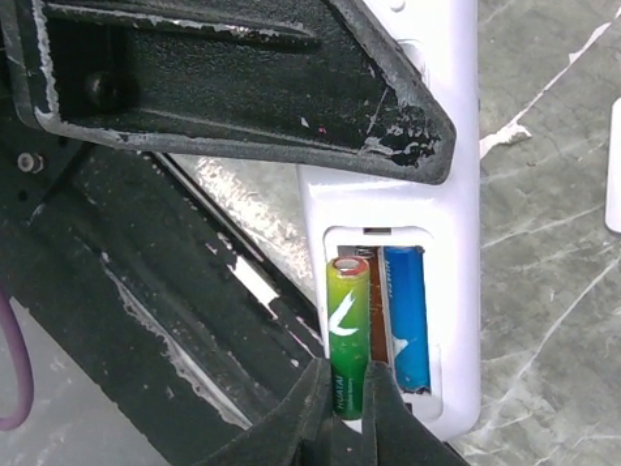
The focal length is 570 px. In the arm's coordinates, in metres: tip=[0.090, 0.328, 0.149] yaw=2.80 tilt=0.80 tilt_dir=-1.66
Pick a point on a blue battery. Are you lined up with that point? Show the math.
Blue battery: pixel (401, 256)
Where the gripper would land, going straight down: (429, 309)
Offset right in the picture ≈ 0.015 m (as if seen from straight overhead; perspective puts the point's pixel left of the landing spot)
Offset up in the picture ≈ 0.030 m
Picture right, in the arm's axes = (cos(yaw), sin(yaw)) = (cos(2.80), sin(2.80)) = (-0.942, 0.335)
Picture up, in the arm's axes = (-sin(yaw), cos(yaw)) = (-0.335, -0.942)
Move = offset right × picture right + offset up × picture up = 0.015 × (-0.942, 0.335) + 0.030 × (-0.335, -0.942) = (-0.024, -0.023) m
Goal = tip + move = (0.090, 0.328) + (-0.024, -0.023) = (0.066, 0.305) m
Distance to move = √((-0.024)² + (-0.023)²) = 0.033 m
Lined up (within 0.02 m)? 0.033 ≥ 0.02, so no
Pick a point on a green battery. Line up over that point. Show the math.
Green battery: pixel (347, 269)
Where the gripper would land, going straight down: (429, 309)
Offset right in the picture ≈ 0.004 m
Offset up in the picture ≈ 0.027 m
Picture right, in the arm's axes = (cos(yaw), sin(yaw)) = (cos(2.80), sin(2.80)) = (-0.942, 0.335)
Picture up, in the arm's axes = (-sin(yaw), cos(yaw)) = (-0.335, -0.942)
Move = offset right × picture right + offset up × picture up = 0.004 × (-0.942, 0.335) + 0.027 × (-0.335, -0.942) = (-0.013, -0.024) m
Goal = tip + move = (0.090, 0.328) + (-0.013, -0.024) = (0.077, 0.304) m
Distance to move = √((-0.013)² + (-0.024)²) = 0.027 m
Lined up before moving (within 0.02 m)? 0.027 ≥ 0.02, so no
